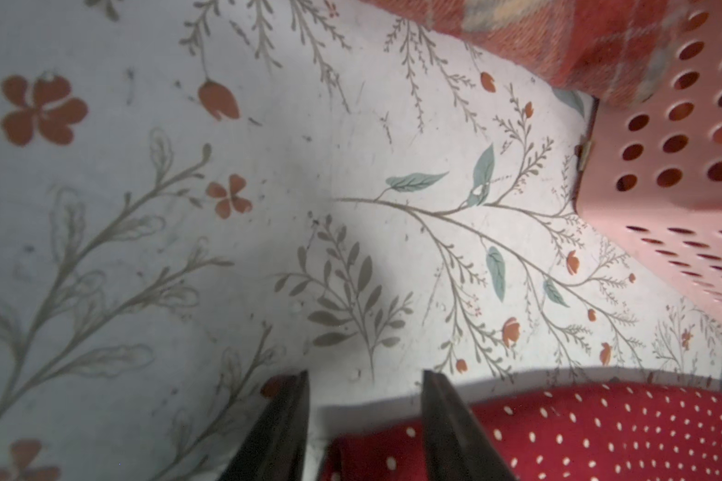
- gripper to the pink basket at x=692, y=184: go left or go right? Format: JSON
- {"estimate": "right"}
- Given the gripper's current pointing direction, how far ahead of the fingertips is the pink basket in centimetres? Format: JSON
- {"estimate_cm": 4.8}
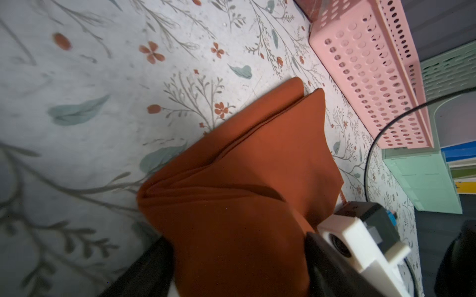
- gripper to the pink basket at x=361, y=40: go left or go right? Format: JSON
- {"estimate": "right"}
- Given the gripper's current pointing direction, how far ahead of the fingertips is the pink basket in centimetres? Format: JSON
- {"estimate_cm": 19.3}
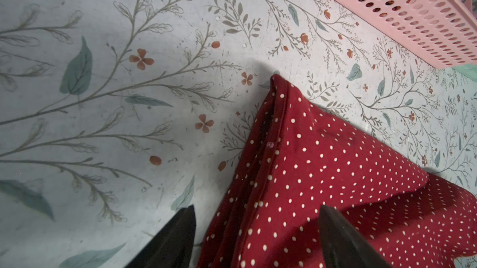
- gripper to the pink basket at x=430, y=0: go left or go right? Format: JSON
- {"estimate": "right"}
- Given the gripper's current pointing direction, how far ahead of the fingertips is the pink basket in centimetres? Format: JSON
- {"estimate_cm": 17.8}
